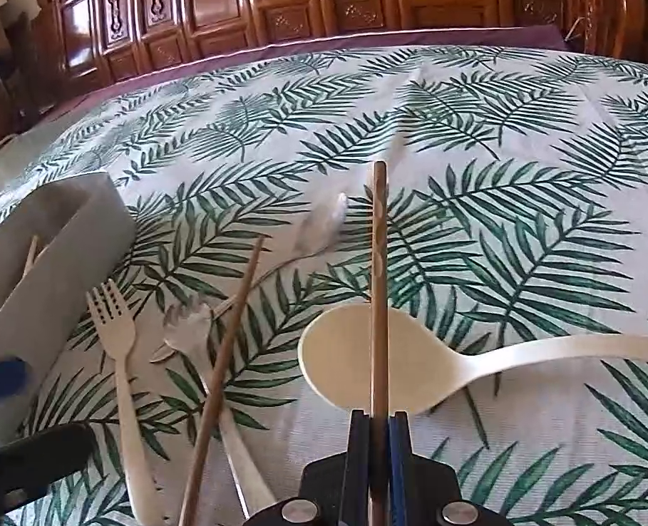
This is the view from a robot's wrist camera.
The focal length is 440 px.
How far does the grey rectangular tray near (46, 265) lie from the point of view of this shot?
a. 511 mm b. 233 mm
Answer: b
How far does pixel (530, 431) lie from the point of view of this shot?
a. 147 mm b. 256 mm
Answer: a
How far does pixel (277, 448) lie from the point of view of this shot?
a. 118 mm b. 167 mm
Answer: b
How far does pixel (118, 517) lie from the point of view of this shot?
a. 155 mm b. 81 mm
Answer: a
